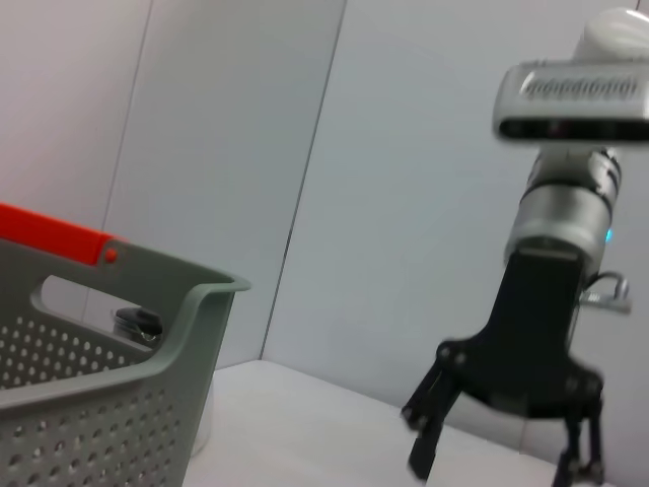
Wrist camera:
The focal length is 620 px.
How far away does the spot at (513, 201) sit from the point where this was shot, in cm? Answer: 83.2cm
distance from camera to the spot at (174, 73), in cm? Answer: 61.9cm
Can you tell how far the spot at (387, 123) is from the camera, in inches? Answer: 35.1in
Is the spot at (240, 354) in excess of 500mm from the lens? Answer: yes
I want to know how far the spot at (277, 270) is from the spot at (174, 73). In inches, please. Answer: 15.0in
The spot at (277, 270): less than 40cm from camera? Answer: no
